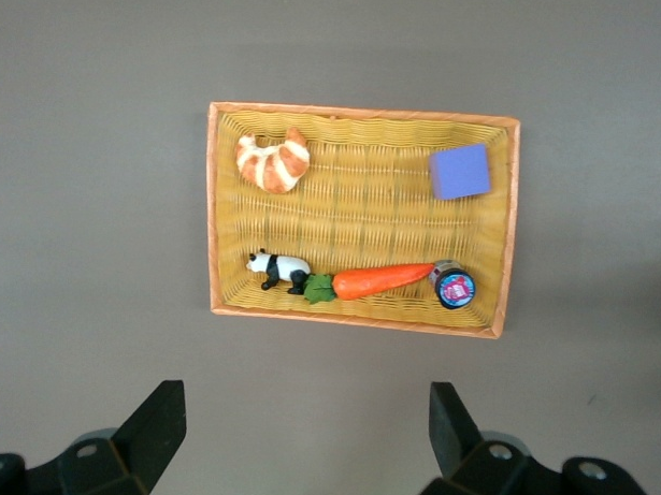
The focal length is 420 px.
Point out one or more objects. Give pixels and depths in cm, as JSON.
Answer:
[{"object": "table", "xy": [306, 419], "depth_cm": 64.6}]

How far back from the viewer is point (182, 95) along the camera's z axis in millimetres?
602

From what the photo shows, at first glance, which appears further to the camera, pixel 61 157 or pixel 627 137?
pixel 61 157

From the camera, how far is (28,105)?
624mm

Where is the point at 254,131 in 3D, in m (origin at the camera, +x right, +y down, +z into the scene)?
(-0.107, -0.163, 0.585)

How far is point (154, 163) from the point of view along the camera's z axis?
0.62 meters

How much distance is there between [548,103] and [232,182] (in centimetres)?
44.7

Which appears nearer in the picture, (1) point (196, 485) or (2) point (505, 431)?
(2) point (505, 431)

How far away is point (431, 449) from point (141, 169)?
612 mm

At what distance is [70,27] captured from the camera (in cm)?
60.4

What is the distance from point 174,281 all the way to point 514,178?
0.50 meters

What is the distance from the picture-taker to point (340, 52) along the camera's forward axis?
57.6 cm

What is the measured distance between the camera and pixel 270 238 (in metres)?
0.61

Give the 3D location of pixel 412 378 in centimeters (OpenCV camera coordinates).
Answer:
(12.3, 19.7, 62.4)

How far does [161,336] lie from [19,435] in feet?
1.02

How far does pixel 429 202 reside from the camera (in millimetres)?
586

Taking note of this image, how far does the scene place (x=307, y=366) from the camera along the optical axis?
63.6 cm

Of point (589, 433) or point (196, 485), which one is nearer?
point (589, 433)
